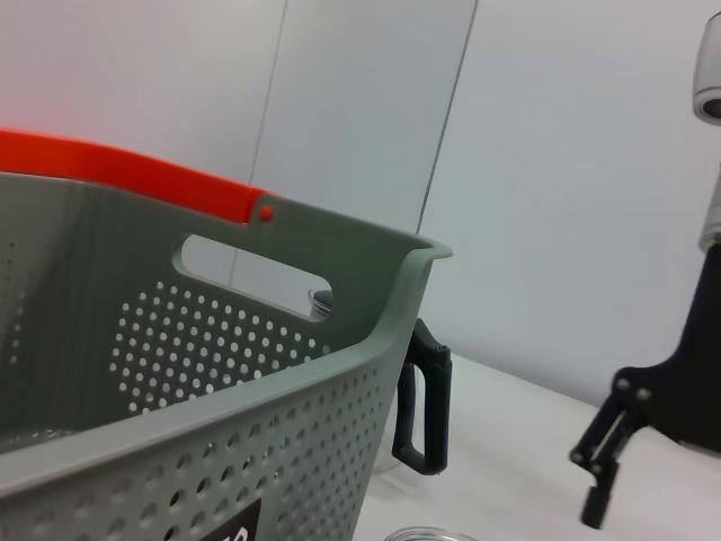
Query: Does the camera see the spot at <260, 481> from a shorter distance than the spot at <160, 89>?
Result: Yes.
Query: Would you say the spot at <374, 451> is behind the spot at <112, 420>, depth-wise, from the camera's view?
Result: No.
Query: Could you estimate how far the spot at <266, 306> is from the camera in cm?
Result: 40.1
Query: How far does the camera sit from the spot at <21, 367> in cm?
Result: 42.4
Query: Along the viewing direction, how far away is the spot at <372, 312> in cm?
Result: 36.9
